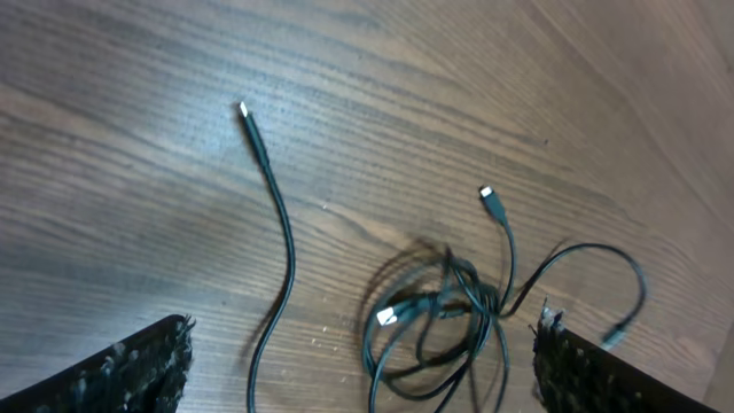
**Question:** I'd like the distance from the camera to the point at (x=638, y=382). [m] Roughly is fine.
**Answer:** The depth is 0.06 m.

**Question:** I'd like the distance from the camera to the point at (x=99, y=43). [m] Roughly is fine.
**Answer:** The depth is 0.17 m.

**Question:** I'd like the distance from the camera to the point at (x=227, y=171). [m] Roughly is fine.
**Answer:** The depth is 0.21 m.

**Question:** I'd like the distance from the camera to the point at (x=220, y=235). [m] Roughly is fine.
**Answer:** The depth is 0.22 m.

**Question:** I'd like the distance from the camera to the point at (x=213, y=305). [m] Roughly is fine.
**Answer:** The depth is 0.22 m.

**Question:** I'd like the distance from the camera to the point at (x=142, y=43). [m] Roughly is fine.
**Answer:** The depth is 0.18 m.

